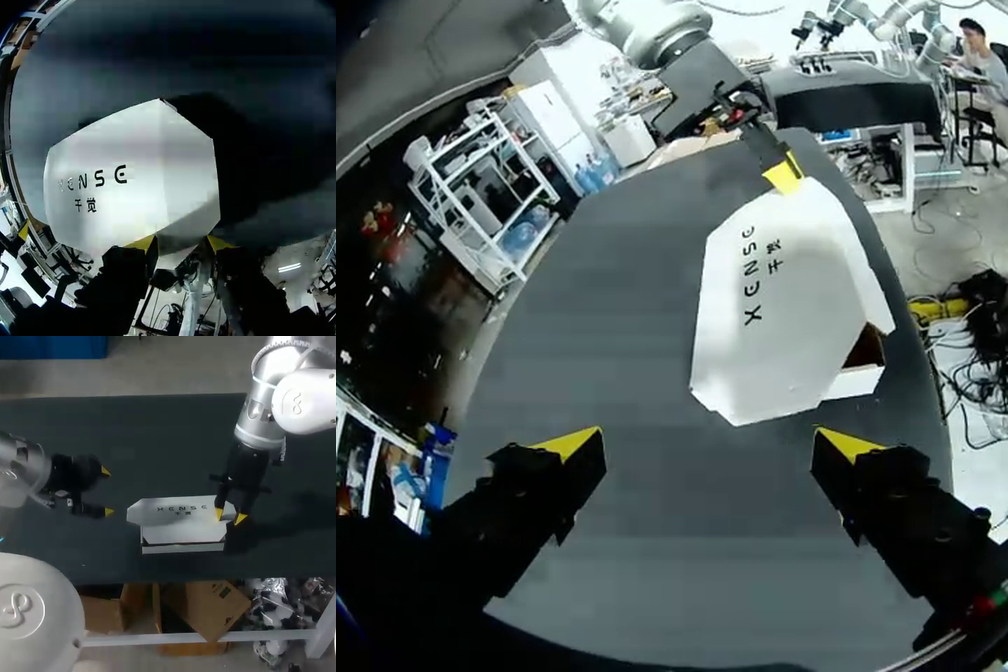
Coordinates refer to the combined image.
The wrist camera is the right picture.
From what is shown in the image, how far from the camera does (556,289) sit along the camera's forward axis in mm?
536

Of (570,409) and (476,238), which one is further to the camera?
(476,238)

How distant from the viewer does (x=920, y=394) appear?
0.541 feet

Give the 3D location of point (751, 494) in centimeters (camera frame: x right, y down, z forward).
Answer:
(5.6, 12.0, 19.3)

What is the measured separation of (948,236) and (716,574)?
5.551 ft

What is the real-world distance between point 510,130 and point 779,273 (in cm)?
426.3

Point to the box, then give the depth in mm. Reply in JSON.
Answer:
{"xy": [783, 300], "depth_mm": 195}

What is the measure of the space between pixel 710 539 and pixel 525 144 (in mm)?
4265

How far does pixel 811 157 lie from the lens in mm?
418

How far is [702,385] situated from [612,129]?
162.92 inches

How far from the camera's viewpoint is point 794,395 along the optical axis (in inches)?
6.23

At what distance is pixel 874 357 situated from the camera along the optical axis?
17.0 centimetres

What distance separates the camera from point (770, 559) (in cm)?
15.7

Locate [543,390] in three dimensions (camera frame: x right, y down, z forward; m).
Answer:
(-0.178, 0.076, 0.377)

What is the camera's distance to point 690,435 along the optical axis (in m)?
0.24

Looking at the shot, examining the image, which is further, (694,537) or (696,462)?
(696,462)

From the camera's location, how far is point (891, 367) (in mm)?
190

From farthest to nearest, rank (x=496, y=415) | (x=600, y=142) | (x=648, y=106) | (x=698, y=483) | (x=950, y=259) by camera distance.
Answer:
(x=600, y=142), (x=648, y=106), (x=950, y=259), (x=496, y=415), (x=698, y=483)
